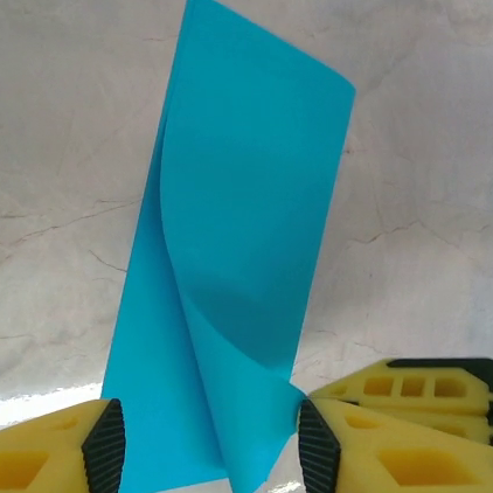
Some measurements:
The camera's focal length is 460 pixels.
Q1. distance from camera to the blue paper sheet?
A: 10.9 cm B: 18.9 cm
A1. B

Q2. Actual length of the blue paper sheet, please.
A: 19.3 cm B: 35.0 cm C: 115.2 cm D: 63.5 cm
A2. A

